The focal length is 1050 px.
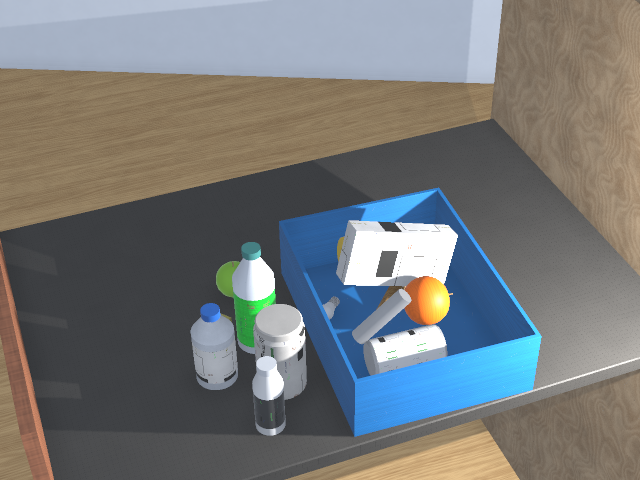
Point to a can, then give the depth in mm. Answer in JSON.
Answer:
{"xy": [404, 349], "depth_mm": 1664}

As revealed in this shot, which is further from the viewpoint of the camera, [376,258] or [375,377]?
[376,258]

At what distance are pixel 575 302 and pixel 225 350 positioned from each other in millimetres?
625

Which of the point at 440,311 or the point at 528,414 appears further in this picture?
the point at 528,414

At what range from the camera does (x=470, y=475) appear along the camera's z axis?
263.8 cm

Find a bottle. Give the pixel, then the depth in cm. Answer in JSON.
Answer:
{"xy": [251, 293], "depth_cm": 166.3}

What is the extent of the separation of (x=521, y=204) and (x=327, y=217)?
42.9 cm

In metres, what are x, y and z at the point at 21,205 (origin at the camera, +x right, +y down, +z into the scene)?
(-0.999, -0.115, 3.529)

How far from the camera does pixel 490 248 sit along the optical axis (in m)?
1.950

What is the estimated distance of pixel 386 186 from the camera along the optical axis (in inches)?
82.79

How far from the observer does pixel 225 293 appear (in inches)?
72.21

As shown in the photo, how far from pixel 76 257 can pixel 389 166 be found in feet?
2.143

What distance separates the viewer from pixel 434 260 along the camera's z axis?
173.4 centimetres

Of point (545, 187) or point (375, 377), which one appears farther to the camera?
point (545, 187)

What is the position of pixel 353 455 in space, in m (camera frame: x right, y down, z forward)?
(0.051, 0.329, 1.610)

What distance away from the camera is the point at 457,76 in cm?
407.5

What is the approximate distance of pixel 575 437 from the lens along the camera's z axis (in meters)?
2.278

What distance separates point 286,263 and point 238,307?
0.176 meters

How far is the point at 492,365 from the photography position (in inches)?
63.33
